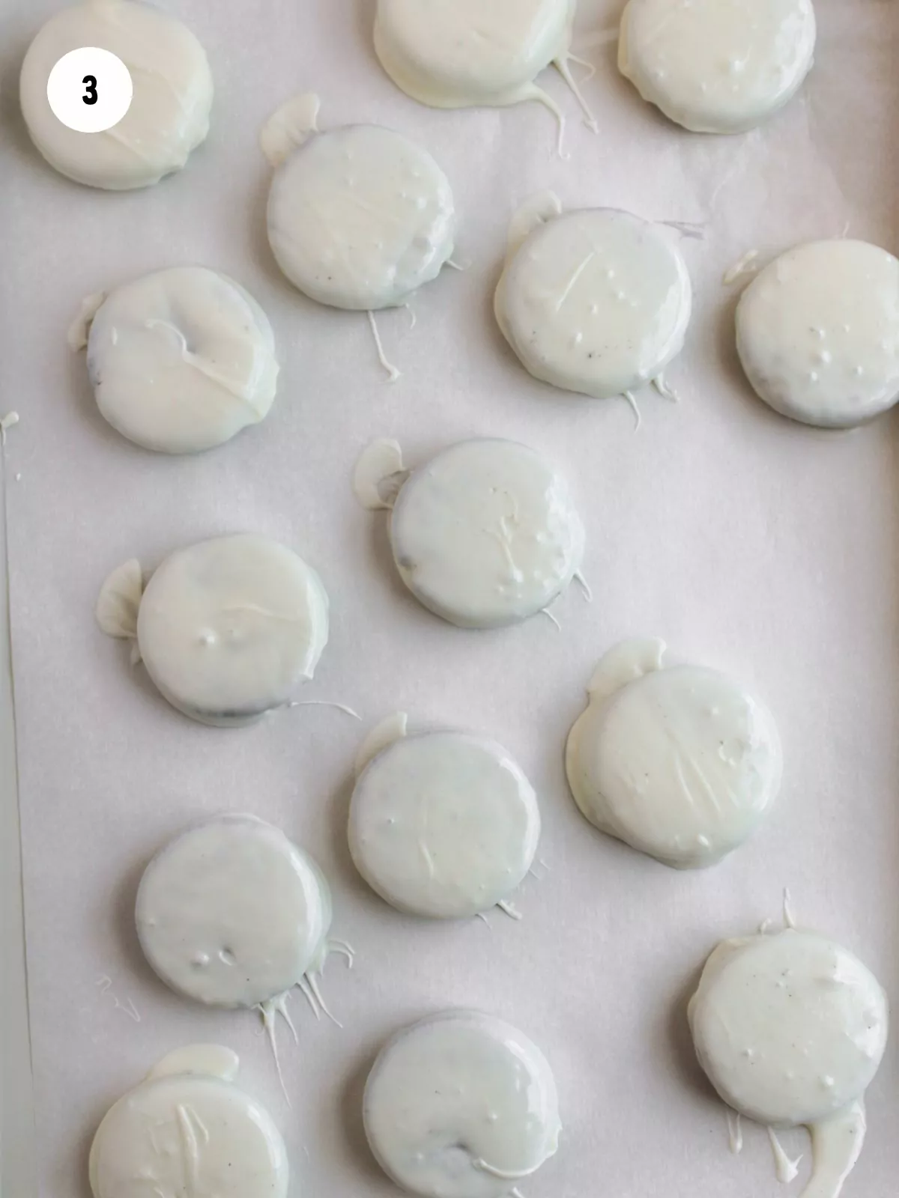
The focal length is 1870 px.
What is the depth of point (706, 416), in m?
0.49
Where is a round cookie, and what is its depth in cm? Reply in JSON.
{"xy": [222, 624], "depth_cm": 47.5}
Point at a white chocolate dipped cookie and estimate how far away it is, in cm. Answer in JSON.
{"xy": [355, 211], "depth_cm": 48.4}
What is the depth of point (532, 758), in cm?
48.5
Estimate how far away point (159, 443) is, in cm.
48.4
